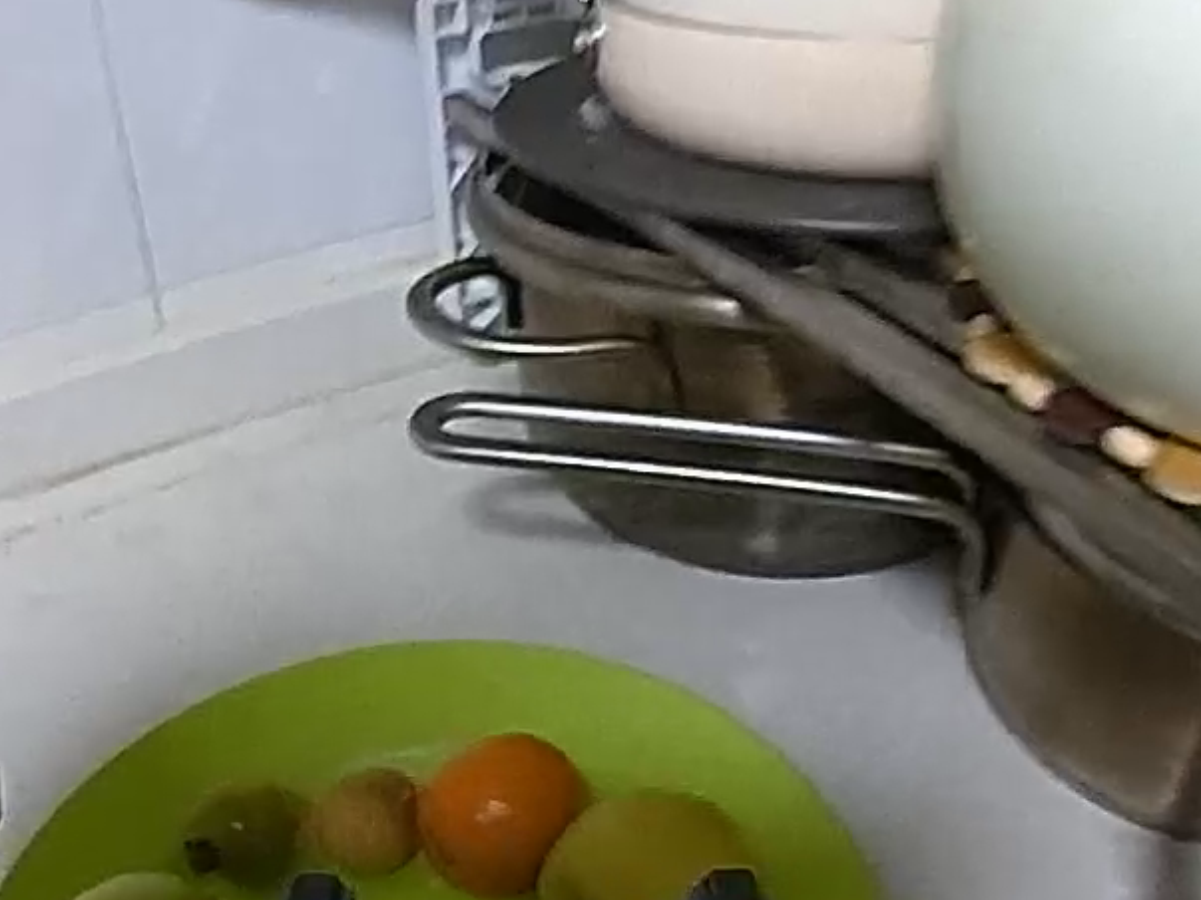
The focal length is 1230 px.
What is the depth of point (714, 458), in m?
0.350
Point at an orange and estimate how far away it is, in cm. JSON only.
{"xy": [496, 809], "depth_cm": 28.3}
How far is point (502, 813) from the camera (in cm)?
28.2
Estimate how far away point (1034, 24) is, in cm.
19.2
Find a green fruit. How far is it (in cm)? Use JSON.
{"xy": [618, 881], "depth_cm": 25.7}
